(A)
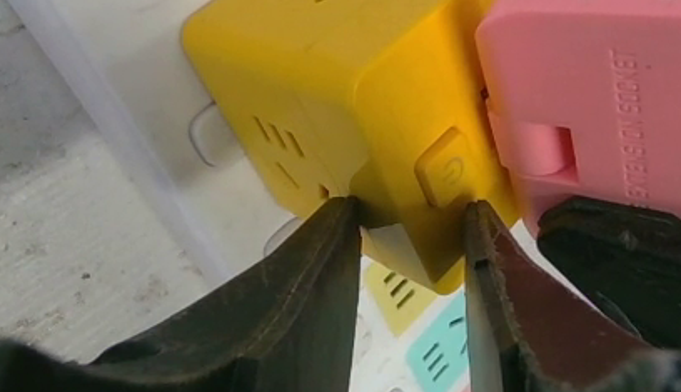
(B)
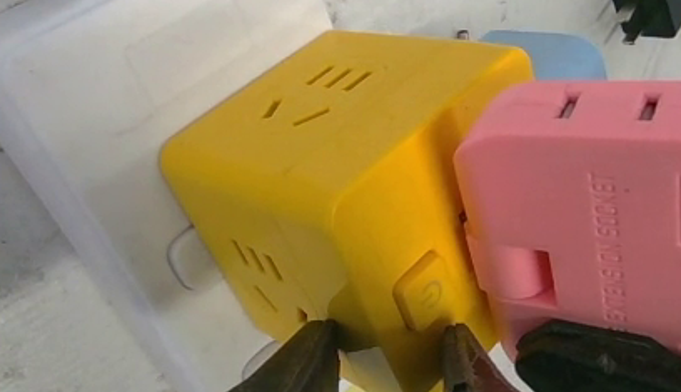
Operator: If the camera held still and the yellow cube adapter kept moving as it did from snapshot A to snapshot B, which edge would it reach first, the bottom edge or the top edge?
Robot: The bottom edge
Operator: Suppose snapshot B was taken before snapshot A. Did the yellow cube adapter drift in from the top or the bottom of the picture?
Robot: The bottom
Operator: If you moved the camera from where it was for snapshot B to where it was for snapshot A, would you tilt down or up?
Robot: Down
